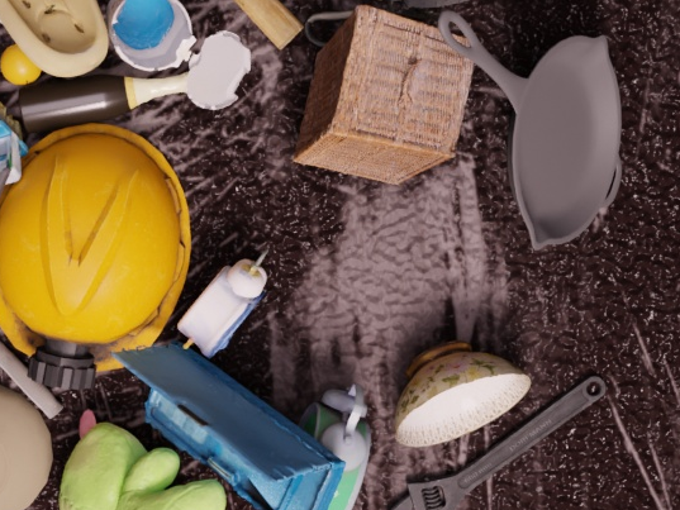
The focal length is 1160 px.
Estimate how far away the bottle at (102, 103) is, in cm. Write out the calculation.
Opposite edges: (19, 111), (187, 79)
True span ~ 16.7 cm
Apparent span = sqrt((187 - 19)**2 + (111 - 79)**2) = 171 px
Depth = focal length * true span / apparent span = 1160 * 16.7 / 171 = 113.3 cm
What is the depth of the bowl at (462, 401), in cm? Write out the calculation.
Opposite edges: (394, 433), (529, 376)
True span ~ 14.7 cm
Apparent span = sqrt((529 - 394)**2 + (433 - 376)**2) = 147 px
Depth = focal length * true span / apparent span = 1160 * 14.7 / 147 = 116.0 cm
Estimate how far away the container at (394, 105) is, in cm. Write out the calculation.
Opposite edges: (402, 16), (365, 178)
True span ~ 15.4 cm
Apparent span = sqrt((402 - 365)**2 + (178 - 16)**2) = 166 px
Depth = focal length * true span / apparent span = 1160 * 15.4 / 166 = 107.6 cm
